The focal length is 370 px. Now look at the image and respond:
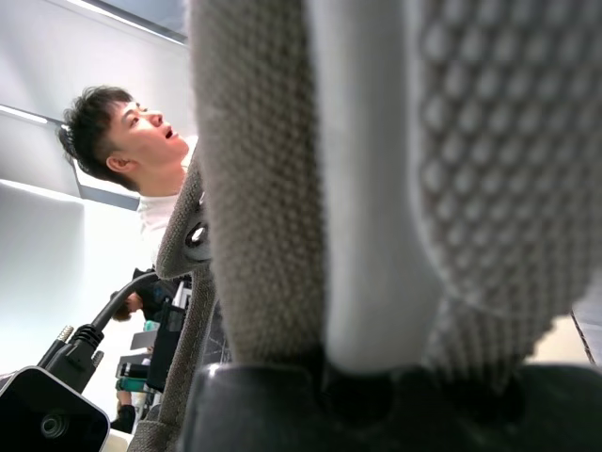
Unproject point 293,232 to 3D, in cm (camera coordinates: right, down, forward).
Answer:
(-0.1, 0.1, 5.9)

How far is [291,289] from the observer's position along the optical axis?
6.2cm

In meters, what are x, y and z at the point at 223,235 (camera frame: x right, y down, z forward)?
(-0.012, 0.002, 0.062)

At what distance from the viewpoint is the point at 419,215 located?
0.05 m

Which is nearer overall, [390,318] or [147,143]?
[390,318]

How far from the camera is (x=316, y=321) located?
6.3 centimetres

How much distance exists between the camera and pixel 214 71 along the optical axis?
0.181 ft

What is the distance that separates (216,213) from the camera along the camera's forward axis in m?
0.06

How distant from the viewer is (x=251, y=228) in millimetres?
60

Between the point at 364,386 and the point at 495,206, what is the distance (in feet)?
0.11

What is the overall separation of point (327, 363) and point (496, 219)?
0.116 feet

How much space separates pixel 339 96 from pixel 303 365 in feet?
0.15

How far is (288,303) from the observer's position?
2.47 inches

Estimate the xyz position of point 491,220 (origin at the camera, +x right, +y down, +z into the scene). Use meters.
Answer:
(0.026, -0.001, 0.049)

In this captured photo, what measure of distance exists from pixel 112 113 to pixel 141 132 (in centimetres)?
7.7

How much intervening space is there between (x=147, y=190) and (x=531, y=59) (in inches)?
37.19

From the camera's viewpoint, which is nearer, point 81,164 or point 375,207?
point 375,207

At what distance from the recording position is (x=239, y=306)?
0.07 metres

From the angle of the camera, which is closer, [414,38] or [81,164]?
[414,38]

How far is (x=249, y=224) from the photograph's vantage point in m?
0.06
